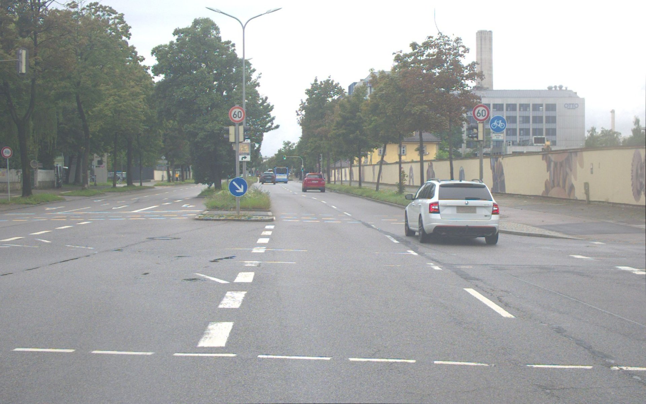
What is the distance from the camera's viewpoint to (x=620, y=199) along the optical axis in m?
44.1

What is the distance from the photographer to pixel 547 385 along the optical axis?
8.54 m

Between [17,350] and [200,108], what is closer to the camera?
[17,350]

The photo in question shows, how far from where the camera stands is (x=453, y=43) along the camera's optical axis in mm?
44706

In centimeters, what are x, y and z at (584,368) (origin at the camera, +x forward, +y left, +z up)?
(936, -215, -138)

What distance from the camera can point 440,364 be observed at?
30.7ft

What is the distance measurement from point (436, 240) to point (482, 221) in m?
1.30

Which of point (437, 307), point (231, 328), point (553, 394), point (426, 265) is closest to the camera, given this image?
point (553, 394)

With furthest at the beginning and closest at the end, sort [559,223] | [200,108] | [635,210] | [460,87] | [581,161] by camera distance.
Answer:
[200,108], [581,161], [460,87], [635,210], [559,223]

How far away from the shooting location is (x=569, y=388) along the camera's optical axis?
27.9 feet

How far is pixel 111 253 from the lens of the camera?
21520 millimetres

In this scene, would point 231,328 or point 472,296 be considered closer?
point 231,328

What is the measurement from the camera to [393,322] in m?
11.9

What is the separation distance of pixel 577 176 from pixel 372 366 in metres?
42.3

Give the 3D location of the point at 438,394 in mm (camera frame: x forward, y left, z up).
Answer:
(8116, -826, -1373)

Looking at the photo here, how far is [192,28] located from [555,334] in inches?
2568

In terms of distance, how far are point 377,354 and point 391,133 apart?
212 ft

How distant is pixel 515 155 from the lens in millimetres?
62467

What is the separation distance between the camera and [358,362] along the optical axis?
9359 mm

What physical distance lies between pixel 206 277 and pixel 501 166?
5194cm

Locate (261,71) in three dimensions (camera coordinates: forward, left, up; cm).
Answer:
(7455, 385, 814)

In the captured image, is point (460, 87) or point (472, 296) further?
point (460, 87)

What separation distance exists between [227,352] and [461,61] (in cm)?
3448
